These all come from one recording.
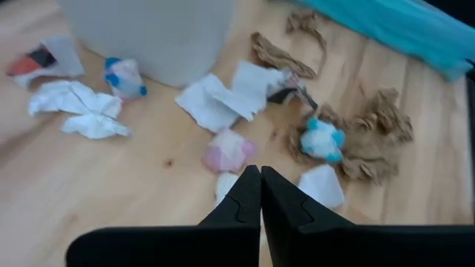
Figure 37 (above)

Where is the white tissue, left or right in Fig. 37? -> Left
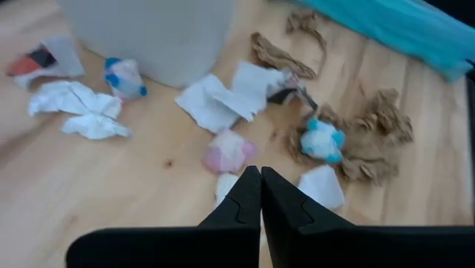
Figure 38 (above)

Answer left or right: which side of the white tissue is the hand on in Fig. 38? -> Right
